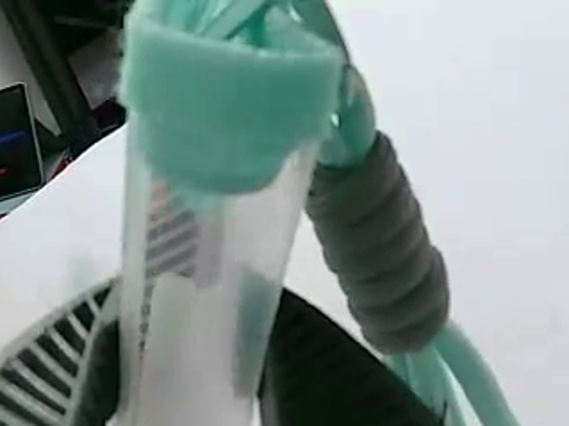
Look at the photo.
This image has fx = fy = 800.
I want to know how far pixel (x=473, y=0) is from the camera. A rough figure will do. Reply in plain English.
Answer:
That's 0.56 m.
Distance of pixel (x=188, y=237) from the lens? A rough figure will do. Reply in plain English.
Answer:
The camera is 0.10 m from pixel (x=188, y=237).
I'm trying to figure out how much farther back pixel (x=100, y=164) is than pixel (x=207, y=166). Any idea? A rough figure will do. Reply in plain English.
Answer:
0.44 m, approximately.
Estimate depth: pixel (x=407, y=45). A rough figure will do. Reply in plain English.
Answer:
0.53 m from the camera.
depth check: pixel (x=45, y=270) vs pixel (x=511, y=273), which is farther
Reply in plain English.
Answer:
Pixel (x=45, y=270), I'd say.
